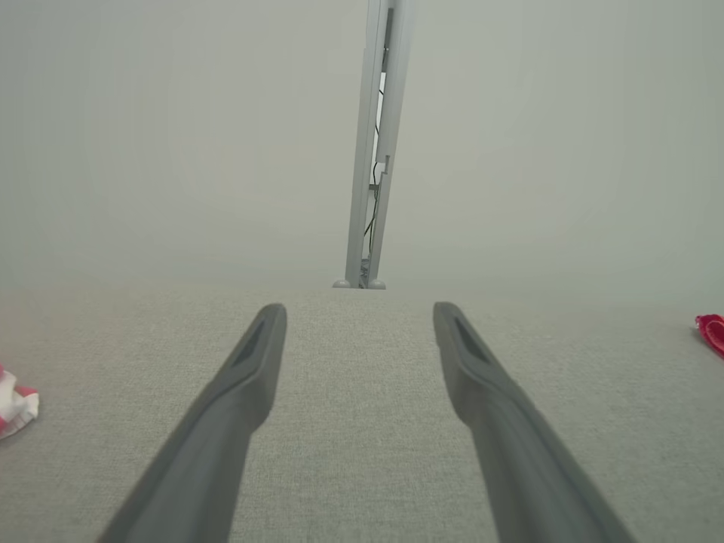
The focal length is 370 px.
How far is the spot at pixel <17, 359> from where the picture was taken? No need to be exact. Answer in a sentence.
The spot at pixel <17, 359> is at a depth of 29 centimeters.

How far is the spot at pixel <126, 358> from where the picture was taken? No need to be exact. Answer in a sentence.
The spot at pixel <126, 358> is at a depth of 30 centimeters.

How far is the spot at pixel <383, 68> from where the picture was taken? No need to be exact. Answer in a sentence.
The spot at pixel <383, 68> is at a depth of 65 centimeters.

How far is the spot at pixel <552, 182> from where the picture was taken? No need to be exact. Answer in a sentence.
The spot at pixel <552, 182> is at a depth of 74 centimeters.

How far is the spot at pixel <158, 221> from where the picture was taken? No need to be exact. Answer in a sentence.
The spot at pixel <158, 221> is at a depth of 71 centimeters.

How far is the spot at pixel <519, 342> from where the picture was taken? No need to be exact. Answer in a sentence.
The spot at pixel <519, 342> is at a depth of 37 centimeters.

